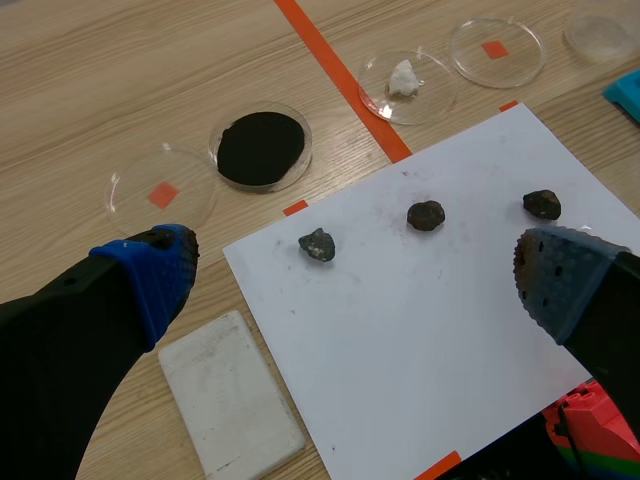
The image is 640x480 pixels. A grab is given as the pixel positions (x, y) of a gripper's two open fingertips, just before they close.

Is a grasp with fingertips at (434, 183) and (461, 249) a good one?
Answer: No

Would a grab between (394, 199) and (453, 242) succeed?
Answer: Yes

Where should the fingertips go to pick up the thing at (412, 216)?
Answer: [[421, 197], [428, 242]]

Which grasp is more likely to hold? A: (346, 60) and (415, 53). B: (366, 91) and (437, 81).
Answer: B

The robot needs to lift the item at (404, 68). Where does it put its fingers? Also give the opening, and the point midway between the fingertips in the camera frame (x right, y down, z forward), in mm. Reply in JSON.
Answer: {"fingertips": [[377, 80], [429, 88]], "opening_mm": 49, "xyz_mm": [74, -152, 364]}

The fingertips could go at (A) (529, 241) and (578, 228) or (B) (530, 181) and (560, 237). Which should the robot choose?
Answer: B

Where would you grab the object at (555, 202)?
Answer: [[517, 226], [564, 195]]

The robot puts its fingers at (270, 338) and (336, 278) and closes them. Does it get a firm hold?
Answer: No

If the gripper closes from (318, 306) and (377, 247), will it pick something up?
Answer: No

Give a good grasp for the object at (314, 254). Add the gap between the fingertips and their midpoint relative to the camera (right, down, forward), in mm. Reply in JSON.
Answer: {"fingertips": [[300, 266], [337, 230]], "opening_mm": 41, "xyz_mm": [-3, 1, 300]}

